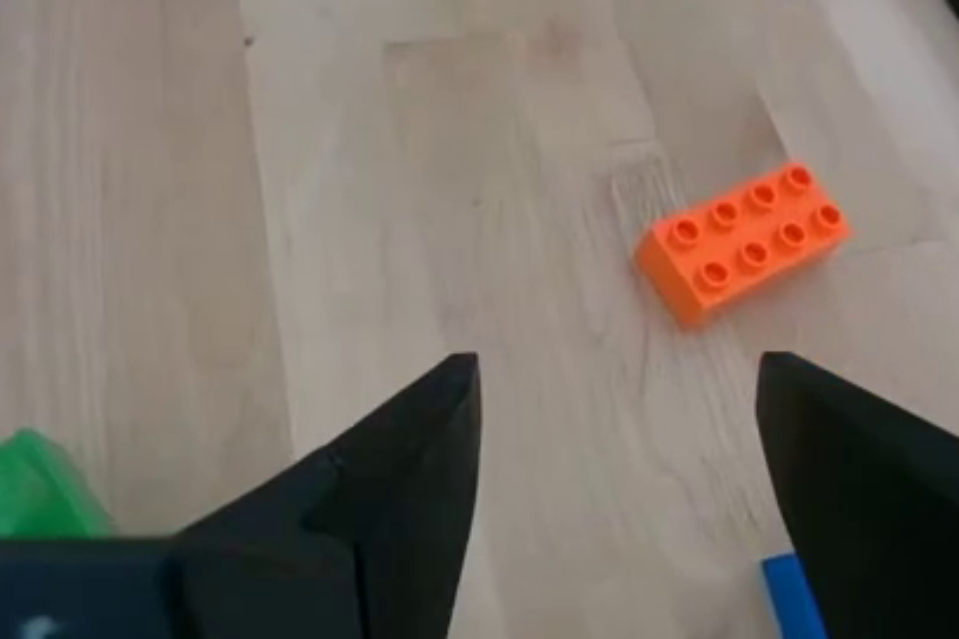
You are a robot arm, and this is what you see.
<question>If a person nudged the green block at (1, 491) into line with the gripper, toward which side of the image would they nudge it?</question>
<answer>right</answer>
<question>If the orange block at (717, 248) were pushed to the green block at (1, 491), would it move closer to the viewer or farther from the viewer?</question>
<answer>closer</answer>
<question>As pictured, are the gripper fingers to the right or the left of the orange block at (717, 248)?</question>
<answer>left</answer>
